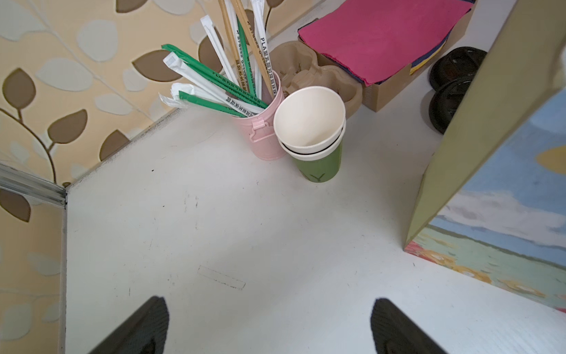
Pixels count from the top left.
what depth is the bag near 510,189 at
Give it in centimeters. Roughly 13cm from the viewpoint.
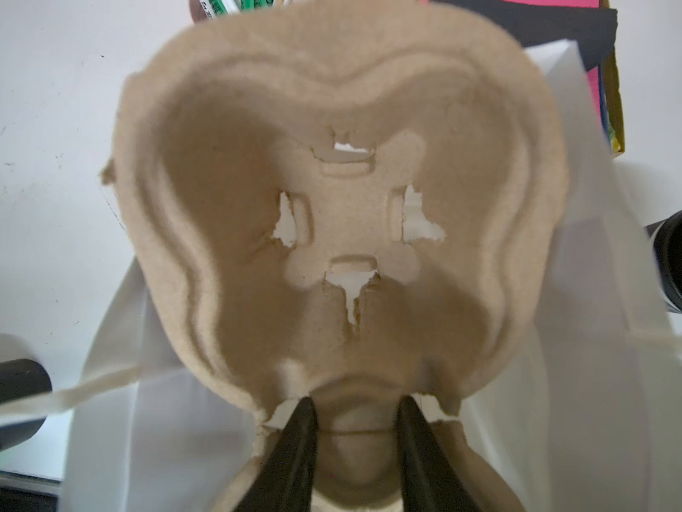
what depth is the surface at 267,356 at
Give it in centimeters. Roughly 10cm from the viewpoint.
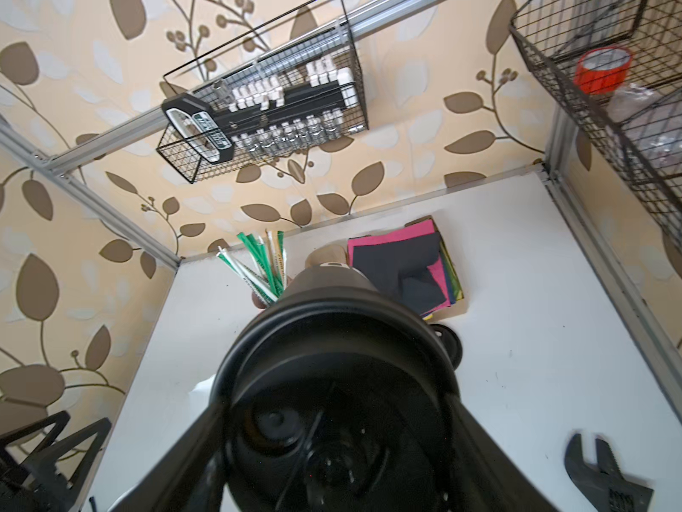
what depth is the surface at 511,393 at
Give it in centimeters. Roughly 47cm from the viewpoint.
